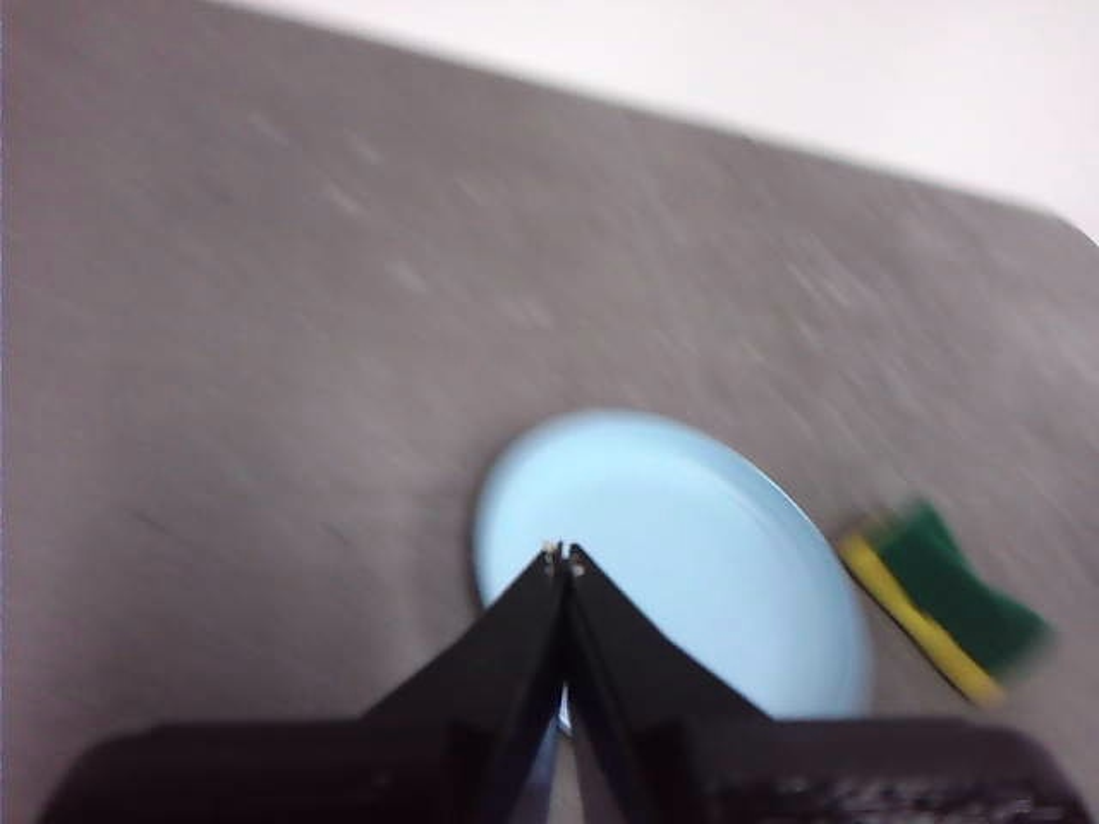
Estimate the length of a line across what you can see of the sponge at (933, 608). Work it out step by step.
Real size ≈ 5.1 cm
Edge pixels: (909, 633), (972, 570)
Size in pixels = √((972 − 909)² + (633 − 570)²) = 89 px
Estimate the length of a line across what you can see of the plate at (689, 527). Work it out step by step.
Real size ≈ 20.7 cm
Edge pixels: (488, 477), (863, 623)
Size in pixels = √((863 − 488)² + (623 − 477)²) = 402 px
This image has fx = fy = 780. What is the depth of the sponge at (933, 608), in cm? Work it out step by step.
Distance from the camera = focal length × real size ÷ size in pixels = 780 × 5.1 ÷ 89 = 44.7 cm
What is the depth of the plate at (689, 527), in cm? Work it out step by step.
Distance from the camera = focal length × real size ÷ size in pixels = 780 × 20.7 ÷ 402 = 40.2 cm
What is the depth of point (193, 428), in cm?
35.3
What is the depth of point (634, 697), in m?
0.082
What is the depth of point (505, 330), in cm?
48.1
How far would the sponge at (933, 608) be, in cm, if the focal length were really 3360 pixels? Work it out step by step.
Distance from the camera = focal length × real size ÷ size in pixels = 3360 × 5.1 ÷ 89 = 192.5 cm
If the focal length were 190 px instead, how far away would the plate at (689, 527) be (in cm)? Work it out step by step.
Distance from the camera = focal length × real size ÷ size in pixels = 190 × 20.7 ÷ 402 = 9.8 cm
